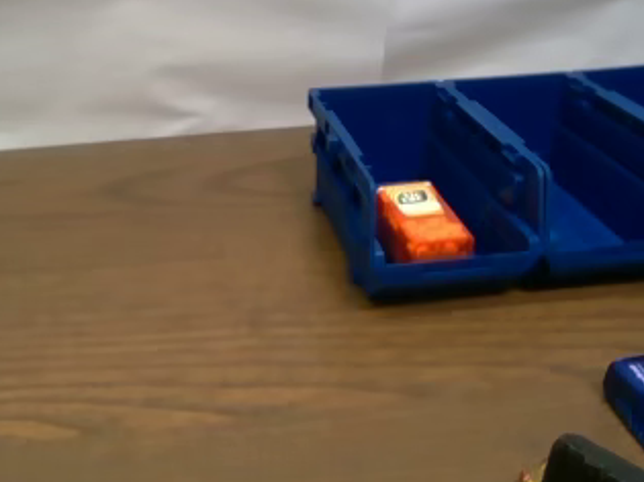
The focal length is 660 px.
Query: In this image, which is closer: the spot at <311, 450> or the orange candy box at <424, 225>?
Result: the spot at <311, 450>
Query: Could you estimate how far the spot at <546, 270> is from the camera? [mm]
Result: ~409 mm
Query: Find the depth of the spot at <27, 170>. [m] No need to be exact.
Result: ~0.54 m
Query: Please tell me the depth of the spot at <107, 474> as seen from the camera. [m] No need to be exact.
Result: ~0.29 m
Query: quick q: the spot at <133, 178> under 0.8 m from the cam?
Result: yes
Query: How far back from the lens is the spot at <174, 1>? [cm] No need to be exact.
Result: ~54 cm
